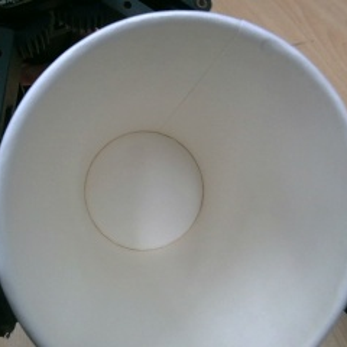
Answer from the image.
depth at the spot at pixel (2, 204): 0.058 m
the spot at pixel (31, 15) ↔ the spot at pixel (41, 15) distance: 0.004 m
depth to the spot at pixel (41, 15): 0.129 m
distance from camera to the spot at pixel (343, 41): 0.353 m
